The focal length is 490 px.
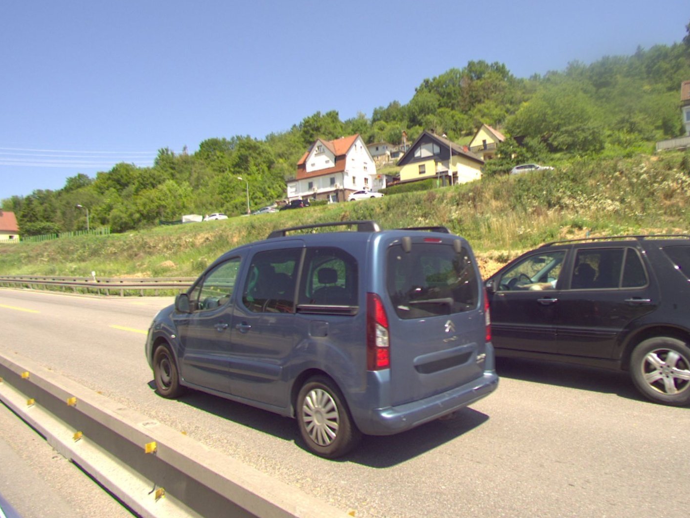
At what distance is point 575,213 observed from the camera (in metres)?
24.5

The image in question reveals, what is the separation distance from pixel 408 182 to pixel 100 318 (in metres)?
56.7

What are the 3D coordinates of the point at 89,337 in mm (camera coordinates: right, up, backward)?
(-5580, -1667, -11278)

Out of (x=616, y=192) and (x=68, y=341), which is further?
(x=616, y=192)

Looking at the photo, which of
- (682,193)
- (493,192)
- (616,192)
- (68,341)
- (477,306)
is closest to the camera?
(477,306)

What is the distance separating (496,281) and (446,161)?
65769 mm

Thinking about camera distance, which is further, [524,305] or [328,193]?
[328,193]

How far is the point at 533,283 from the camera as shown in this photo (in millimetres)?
2643

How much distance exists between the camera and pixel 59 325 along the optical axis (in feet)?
45.0

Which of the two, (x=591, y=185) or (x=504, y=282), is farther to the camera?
(x=591, y=185)

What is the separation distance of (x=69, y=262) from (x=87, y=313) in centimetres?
6179

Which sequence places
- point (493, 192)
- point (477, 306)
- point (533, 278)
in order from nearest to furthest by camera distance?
point (533, 278) → point (477, 306) → point (493, 192)

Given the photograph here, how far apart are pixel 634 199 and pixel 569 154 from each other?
27.8 m

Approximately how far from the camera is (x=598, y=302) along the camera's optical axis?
3.00m

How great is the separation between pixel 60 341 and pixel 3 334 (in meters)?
2.52

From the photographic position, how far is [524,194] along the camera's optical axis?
107ft

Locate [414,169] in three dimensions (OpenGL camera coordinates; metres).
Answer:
(9.95, 12.25, -68.84)

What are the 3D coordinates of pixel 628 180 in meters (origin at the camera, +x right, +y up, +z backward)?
(17.75, 4.79, -29.30)

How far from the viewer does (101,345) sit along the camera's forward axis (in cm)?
998

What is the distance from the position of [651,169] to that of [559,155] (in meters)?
25.1

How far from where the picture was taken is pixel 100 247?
7135 centimetres

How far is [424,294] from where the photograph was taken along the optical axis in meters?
3.20

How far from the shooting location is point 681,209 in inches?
1011
